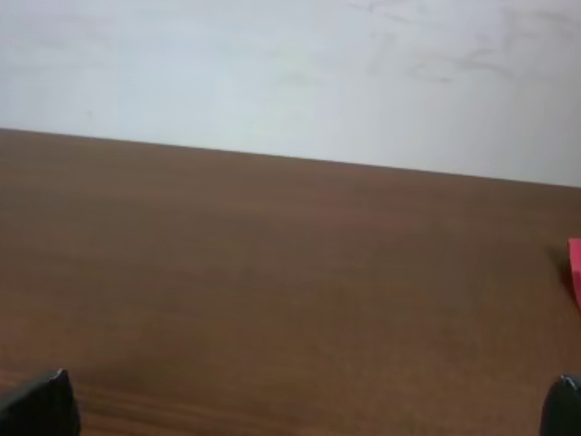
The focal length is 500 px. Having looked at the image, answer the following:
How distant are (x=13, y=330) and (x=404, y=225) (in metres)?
0.347

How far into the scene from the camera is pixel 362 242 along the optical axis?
0.470m

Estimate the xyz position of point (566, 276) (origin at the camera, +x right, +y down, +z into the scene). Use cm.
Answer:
(24.6, 5.2, 43.4)

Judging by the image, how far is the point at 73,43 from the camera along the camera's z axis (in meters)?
0.611

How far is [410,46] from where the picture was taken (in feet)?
1.823

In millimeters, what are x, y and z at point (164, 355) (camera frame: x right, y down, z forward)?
(-84, 91, 337)

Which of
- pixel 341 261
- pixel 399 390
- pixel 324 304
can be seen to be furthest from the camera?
pixel 341 261

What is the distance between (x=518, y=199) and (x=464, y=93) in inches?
5.42

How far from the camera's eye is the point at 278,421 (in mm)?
293

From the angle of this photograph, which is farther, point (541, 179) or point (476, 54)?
point (541, 179)

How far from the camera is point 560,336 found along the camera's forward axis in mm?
365

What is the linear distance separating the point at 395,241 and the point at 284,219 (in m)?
0.111

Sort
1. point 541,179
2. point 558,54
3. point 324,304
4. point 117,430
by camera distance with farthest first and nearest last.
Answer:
point 541,179, point 558,54, point 324,304, point 117,430

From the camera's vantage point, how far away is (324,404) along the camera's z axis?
12.02 inches

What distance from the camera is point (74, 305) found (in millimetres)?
376

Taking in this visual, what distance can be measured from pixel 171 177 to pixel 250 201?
104 millimetres

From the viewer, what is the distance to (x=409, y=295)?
0.402m

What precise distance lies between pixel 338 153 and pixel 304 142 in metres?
0.045

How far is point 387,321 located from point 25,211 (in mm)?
360

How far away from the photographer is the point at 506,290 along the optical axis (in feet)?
1.355

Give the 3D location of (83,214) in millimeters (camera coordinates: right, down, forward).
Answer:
(-199, -3, 492)

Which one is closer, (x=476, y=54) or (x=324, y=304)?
(x=324, y=304)

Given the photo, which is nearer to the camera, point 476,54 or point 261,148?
point 476,54
